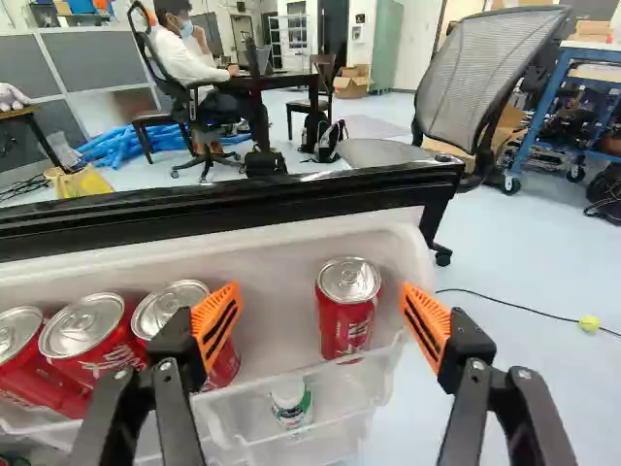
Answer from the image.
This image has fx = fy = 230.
**The lone red can: how wide? Use a full sentence.**
A gripper closing on the lone red can needs an opening of about 51 mm.

**The bottle or the fridge door, which one's closer? Use a full sentence.**
The nearer to the camera, of the fridge door and the bottle, is the fridge door.

**Estimate the camera's range to the lone red can. Tell me briefly.**
The lone red can sits 187 mm from the camera.

**I'd like to know the distance between the fridge door and the lone red can. Use a full sentence.**
The fridge door and the lone red can sit about 74 mm from each other.

